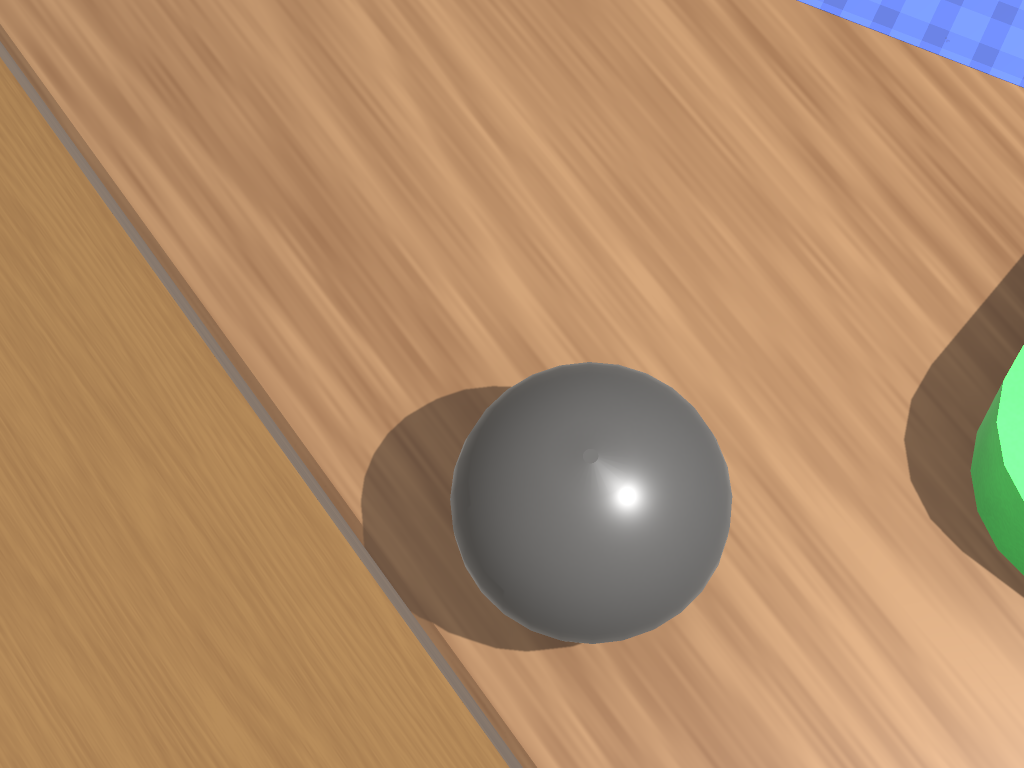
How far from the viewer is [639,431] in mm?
339

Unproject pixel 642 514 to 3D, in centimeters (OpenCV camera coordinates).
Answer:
(2.2, 2.2, 33.5)

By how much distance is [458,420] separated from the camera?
1.288 feet

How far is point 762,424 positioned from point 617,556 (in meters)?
0.066

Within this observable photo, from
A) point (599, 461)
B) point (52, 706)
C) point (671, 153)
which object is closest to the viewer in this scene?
point (599, 461)

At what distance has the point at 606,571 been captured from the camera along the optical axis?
336 mm

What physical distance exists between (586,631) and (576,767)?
34mm

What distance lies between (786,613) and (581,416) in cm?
6.6

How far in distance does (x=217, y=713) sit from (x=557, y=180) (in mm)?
691

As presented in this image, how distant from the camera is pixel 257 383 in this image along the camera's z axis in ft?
1.304

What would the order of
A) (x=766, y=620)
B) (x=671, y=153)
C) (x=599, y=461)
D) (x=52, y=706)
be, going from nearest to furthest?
(x=599, y=461)
(x=766, y=620)
(x=671, y=153)
(x=52, y=706)

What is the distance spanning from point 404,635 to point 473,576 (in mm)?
713

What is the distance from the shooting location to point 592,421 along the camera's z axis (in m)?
0.339

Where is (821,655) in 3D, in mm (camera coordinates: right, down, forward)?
(58, 50, 373)

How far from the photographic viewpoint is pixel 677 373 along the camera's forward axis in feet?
1.294

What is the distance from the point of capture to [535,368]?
0.396 m

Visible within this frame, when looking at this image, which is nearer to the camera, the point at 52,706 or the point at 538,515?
the point at 538,515

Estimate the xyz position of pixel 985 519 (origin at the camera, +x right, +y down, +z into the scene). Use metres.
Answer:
(0.089, 0.026, 0.379)

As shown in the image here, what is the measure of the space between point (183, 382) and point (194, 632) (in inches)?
5.65

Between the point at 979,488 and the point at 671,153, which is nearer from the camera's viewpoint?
the point at 979,488

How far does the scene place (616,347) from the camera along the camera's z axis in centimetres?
39.7

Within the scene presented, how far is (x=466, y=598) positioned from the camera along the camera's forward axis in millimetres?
379

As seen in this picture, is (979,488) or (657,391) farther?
(979,488)
